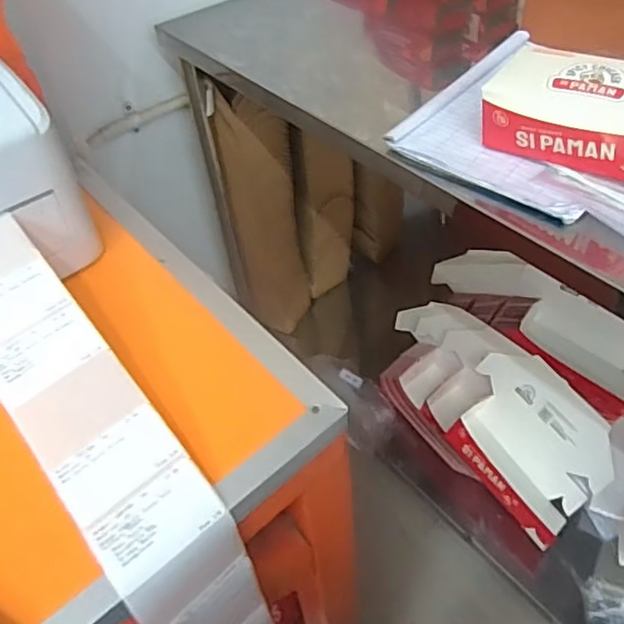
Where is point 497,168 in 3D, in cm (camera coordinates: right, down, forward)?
(18.2, -14.0, 56.1)

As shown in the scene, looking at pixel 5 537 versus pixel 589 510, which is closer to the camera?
pixel 5 537

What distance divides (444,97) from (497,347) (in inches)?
24.01

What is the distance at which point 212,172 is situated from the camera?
1.050 metres

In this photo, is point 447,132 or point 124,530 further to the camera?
point 447,132

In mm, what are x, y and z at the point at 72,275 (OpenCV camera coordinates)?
(-187, -34, 511)

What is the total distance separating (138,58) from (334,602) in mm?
788

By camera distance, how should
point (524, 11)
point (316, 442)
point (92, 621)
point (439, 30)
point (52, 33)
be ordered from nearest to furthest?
point (92, 621), point (316, 442), point (52, 33), point (439, 30), point (524, 11)

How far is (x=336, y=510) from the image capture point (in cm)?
48.2

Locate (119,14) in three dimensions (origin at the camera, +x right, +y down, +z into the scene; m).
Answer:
(-0.283, -0.443, 0.882)

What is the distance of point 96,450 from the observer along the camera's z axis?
1.267 ft

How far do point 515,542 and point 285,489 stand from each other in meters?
0.825

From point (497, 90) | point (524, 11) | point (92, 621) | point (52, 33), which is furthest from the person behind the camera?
point (524, 11)

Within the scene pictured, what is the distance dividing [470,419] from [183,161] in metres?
0.733

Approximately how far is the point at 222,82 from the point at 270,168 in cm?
18.6

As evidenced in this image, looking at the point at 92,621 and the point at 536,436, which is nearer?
the point at 92,621

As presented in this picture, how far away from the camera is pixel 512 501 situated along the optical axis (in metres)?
1.041

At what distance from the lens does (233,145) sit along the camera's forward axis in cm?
99.4

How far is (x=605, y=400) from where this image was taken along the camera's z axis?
40.89 inches

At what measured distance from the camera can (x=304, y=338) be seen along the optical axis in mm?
1485

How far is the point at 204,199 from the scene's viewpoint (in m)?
1.113

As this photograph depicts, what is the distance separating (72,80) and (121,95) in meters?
0.079

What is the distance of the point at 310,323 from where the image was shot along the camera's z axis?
1.466 m
